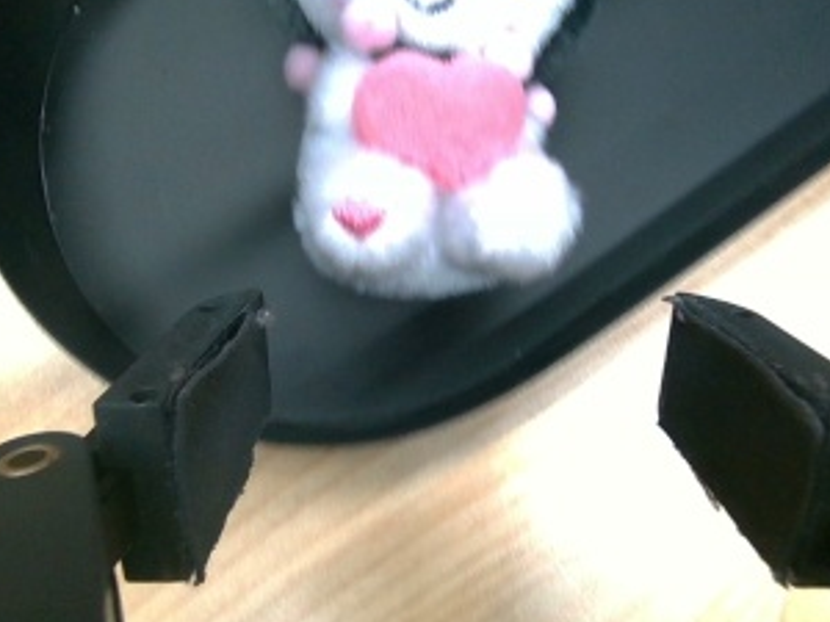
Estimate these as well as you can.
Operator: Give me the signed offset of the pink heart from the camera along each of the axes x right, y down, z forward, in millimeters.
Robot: (6, -34, 110)
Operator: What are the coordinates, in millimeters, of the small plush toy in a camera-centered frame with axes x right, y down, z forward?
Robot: (6, -18, 111)
